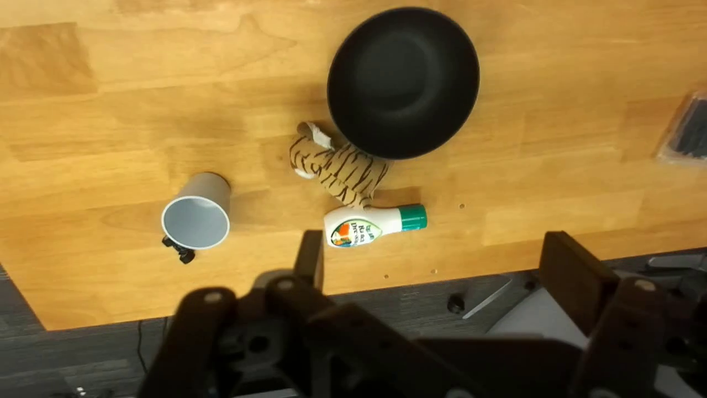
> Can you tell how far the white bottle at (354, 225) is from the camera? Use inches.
approximately 22.3 inches
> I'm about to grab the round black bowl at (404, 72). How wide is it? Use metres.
approximately 0.170 metres
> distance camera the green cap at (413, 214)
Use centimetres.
approximately 57.8 centimetres
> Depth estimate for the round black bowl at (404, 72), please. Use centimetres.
approximately 50.0 centimetres
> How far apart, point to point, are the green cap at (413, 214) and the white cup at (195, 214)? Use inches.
approximately 11.8 inches
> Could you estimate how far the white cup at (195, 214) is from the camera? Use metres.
approximately 0.546 metres
